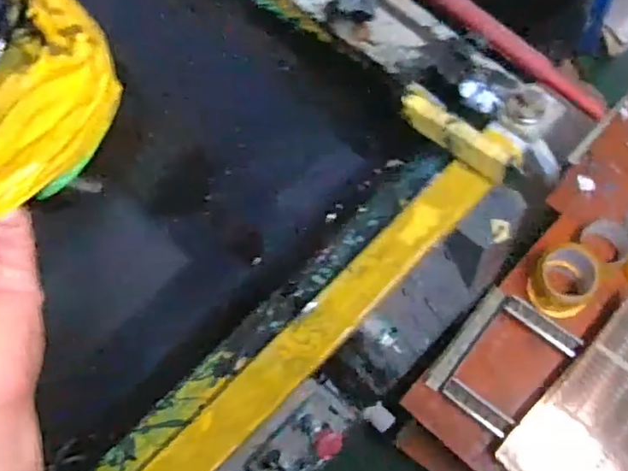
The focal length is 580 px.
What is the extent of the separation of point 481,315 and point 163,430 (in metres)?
0.56

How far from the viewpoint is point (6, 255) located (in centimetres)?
33.4

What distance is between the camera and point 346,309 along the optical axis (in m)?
0.51

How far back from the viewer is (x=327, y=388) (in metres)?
0.72

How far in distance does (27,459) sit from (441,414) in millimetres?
675

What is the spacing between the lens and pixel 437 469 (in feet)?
3.40

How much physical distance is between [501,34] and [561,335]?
462mm

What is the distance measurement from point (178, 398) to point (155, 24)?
20.32 inches

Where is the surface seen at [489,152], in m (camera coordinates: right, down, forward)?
(0.153, -0.070, 0.494)

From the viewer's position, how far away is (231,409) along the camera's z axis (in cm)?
48.4

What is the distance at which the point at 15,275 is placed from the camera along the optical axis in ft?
1.10

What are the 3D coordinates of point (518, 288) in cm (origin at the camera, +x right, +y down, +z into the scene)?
(33.6, 8.8, 91.3)

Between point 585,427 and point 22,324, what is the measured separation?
0.74 meters

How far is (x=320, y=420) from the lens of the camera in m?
0.73

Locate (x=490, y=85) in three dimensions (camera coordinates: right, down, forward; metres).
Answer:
(0.169, -0.140, 0.548)

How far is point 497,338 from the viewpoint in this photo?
0.91 metres

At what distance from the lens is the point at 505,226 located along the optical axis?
658mm
